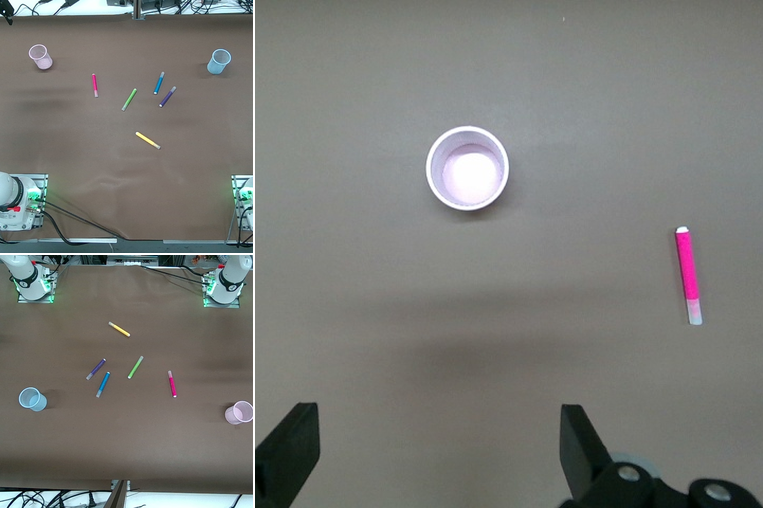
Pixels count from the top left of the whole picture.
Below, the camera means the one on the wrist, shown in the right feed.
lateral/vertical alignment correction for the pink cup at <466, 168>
0.9cm right, 14.5cm up

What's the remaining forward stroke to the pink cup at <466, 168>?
approx. 37.8cm

